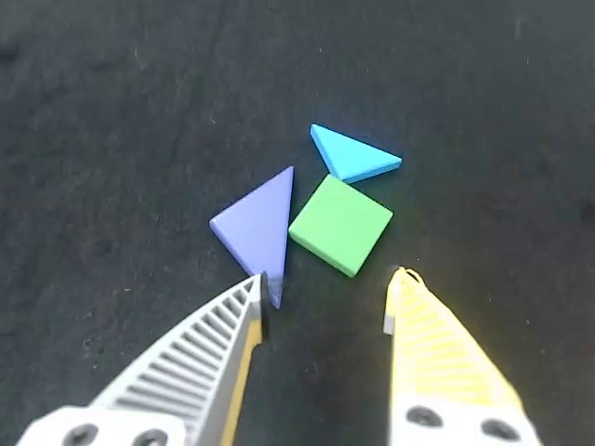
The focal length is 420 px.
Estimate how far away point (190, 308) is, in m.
0.17
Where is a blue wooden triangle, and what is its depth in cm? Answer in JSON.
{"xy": [353, 155], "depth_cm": 20.1}
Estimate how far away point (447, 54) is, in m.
0.24
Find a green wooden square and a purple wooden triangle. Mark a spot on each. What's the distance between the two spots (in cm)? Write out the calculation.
Green wooden square: pixel (339, 224), depth ≈ 18.5 cm
Purple wooden triangle: pixel (258, 229), depth ≈ 18.1 cm
Difference across the image ≈ 3.5 cm
Depth difference = 18.5 − 18.1 = 0.4 cm
Straight-line distance = √(difference across the image² + depth difference²) = √(3.5² + 0.4²) = 3.5 cm
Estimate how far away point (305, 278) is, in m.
0.18
